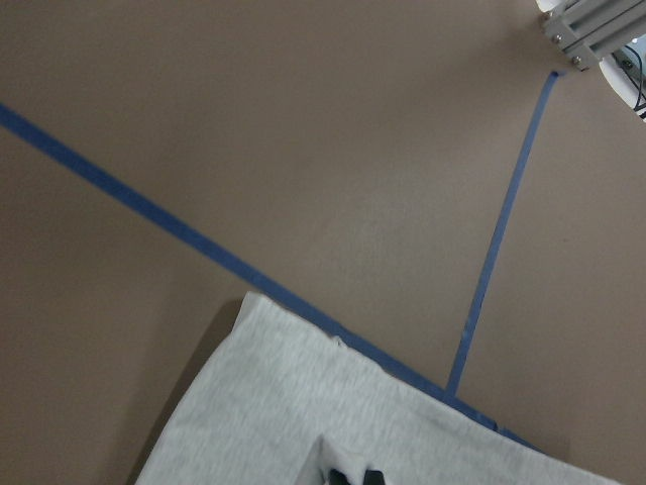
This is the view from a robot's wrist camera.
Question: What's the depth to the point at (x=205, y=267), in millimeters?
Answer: 284

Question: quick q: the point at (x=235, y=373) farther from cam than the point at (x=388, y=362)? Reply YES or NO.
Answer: NO.

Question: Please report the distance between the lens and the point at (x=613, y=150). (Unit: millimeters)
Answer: 502

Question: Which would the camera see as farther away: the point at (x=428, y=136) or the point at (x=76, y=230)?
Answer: point at (x=428, y=136)

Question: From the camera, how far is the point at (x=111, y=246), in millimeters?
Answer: 263

